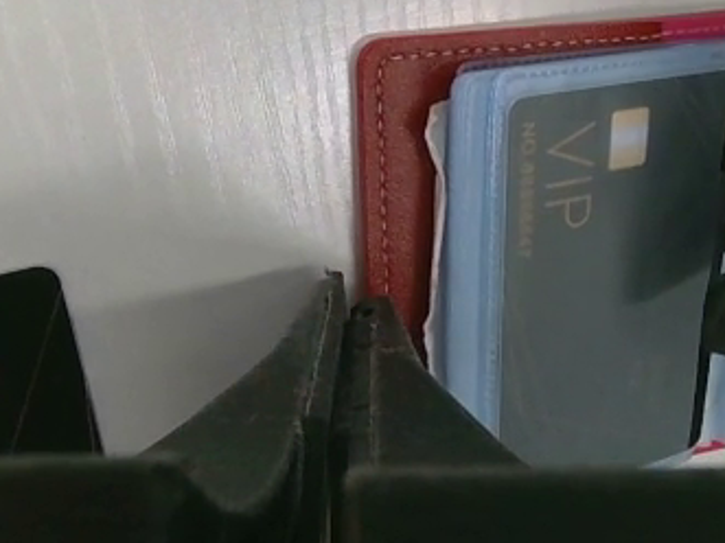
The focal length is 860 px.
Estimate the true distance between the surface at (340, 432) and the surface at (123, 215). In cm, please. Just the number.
6.3
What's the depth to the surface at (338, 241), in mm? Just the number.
149
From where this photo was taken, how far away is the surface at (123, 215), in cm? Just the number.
13.4
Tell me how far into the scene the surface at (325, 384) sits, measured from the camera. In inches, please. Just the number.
4.0
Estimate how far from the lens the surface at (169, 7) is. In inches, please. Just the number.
4.9
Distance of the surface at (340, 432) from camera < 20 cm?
Yes.
